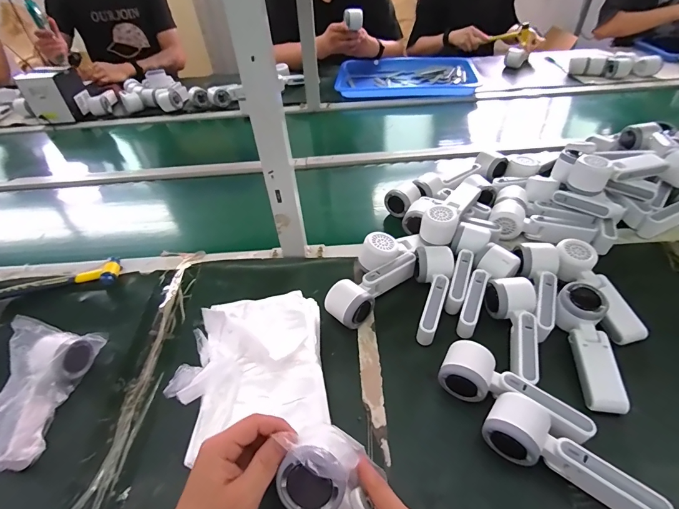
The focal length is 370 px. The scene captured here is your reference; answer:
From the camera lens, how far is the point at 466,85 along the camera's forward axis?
116.4 centimetres

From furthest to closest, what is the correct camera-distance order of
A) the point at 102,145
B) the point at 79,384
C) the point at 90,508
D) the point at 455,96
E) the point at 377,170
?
the point at 102,145 → the point at 455,96 → the point at 377,170 → the point at 79,384 → the point at 90,508

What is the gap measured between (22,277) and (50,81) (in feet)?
2.535

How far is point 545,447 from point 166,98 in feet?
4.255

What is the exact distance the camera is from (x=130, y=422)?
0.465 metres

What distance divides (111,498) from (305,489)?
259mm

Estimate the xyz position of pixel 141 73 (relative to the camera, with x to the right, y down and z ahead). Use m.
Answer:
(-0.749, -0.683, 1.382)

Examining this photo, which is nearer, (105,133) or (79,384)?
(79,384)

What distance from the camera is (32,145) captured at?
5.108 ft

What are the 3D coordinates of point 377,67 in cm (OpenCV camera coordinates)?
(14.3, -69.7, 136.3)

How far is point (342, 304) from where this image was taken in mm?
518

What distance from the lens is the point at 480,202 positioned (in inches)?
27.66

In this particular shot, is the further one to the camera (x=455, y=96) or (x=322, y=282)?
(x=455, y=96)

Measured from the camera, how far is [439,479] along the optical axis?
41.2 cm

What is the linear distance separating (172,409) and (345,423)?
0.746 feet

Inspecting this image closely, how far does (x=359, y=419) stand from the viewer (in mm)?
454

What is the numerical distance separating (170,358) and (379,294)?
1.051 feet

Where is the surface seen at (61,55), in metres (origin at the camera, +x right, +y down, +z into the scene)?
(-0.899, -0.645, 1.183)

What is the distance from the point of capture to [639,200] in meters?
0.657

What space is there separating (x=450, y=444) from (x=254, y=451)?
24.7 centimetres

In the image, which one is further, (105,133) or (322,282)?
(105,133)

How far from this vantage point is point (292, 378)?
44.0 centimetres

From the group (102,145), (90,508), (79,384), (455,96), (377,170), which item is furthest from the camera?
(102,145)
